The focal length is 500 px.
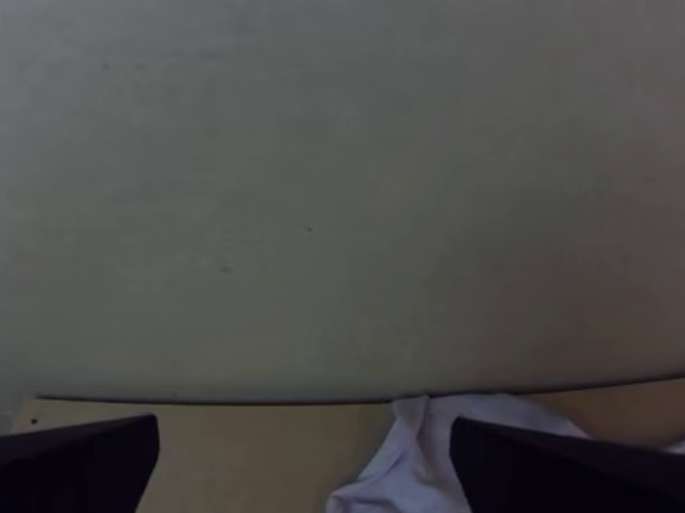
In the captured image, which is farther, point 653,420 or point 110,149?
point 653,420

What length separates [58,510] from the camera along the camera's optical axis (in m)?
0.056

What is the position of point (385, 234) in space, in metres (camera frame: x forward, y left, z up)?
(0.387, -0.034, 0.017)

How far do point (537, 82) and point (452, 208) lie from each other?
12.0 centimetres

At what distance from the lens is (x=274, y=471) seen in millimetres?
377

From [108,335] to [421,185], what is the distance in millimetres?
292

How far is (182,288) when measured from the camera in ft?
1.271

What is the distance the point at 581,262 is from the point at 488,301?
9.8 centimetres

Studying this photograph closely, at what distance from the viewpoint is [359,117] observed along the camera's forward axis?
338mm

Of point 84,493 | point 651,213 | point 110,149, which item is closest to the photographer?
point 84,493

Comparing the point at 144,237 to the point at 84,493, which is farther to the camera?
the point at 144,237

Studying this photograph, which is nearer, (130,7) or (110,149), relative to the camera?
(130,7)

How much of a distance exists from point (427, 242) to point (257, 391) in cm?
21.0

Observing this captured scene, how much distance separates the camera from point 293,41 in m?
0.306

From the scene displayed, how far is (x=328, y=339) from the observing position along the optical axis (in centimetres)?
43.2

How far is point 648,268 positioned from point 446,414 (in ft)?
0.831

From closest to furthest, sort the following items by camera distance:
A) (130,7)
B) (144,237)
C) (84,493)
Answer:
(84,493)
(130,7)
(144,237)

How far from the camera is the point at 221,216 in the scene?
36.2 centimetres

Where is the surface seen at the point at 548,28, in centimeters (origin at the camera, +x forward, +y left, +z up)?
(31.8, -15.3, 17.0)

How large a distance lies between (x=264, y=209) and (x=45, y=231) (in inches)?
6.92

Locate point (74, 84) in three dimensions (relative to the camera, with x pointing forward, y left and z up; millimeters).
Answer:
(291, 179, 122)

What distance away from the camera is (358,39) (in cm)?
31.1

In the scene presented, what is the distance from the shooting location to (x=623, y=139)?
1.200ft
